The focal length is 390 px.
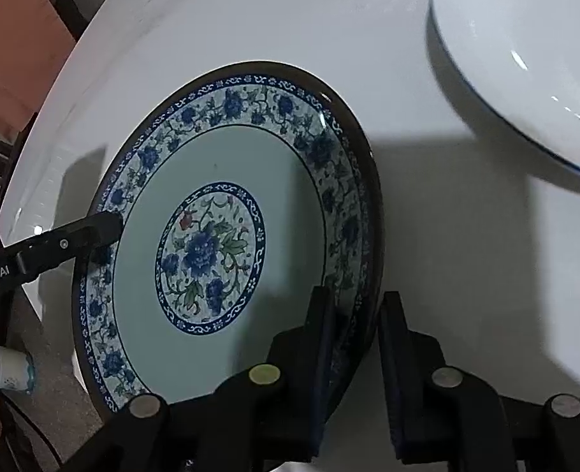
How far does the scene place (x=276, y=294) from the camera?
0.15 meters

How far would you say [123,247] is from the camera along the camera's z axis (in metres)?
0.21

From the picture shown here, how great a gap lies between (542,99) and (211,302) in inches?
6.29

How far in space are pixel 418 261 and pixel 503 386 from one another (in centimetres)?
5.3

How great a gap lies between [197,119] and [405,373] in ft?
0.55

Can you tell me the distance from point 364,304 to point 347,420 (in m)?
0.05

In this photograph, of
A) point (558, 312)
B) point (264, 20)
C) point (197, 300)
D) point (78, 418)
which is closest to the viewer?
point (558, 312)

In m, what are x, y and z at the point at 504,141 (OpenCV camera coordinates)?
(0.077, -0.033, 0.123)

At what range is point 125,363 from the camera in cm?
18.7

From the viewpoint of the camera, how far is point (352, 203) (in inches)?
5.18

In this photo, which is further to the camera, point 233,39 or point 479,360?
point 233,39

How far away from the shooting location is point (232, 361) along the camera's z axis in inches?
6.15

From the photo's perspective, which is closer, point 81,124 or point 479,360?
point 479,360

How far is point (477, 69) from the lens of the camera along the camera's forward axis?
10.9 centimetres

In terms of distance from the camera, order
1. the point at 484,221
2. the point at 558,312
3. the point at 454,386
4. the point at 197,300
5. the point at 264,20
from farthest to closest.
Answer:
the point at 264,20, the point at 197,300, the point at 484,221, the point at 558,312, the point at 454,386

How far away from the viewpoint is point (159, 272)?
0.20m

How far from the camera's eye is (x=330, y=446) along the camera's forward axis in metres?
0.13

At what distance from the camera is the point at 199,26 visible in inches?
10.90

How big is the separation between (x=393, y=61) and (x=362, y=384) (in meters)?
0.14

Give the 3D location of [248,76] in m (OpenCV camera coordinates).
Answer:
(-0.022, -0.076, 0.177)

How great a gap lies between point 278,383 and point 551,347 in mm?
84

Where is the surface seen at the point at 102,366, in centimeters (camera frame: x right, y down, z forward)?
(-10.5, 7.2, 19.0)

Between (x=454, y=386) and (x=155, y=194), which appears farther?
(x=155, y=194)
